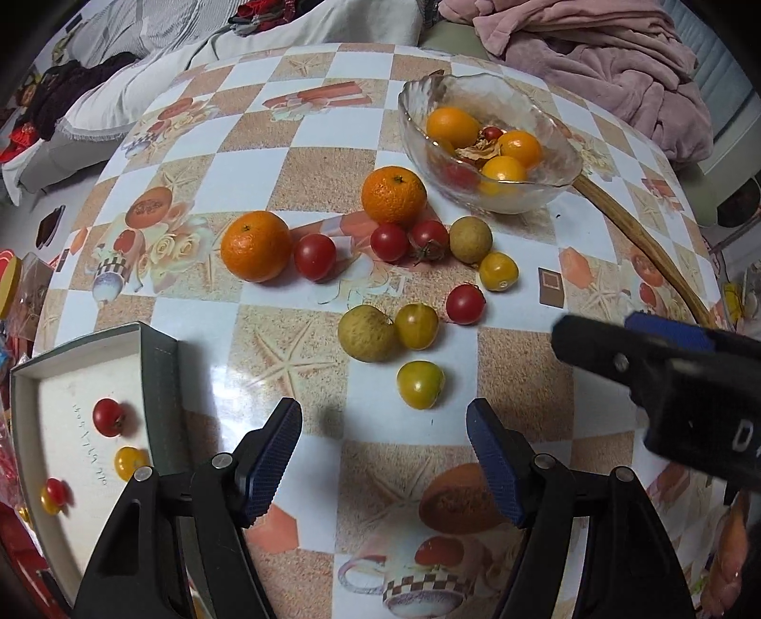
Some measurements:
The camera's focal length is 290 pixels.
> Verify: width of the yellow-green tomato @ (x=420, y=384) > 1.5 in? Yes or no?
No
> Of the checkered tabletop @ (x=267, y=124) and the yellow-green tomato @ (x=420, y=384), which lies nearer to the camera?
yellow-green tomato
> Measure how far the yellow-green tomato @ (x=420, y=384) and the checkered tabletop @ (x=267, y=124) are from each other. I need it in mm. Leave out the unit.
237
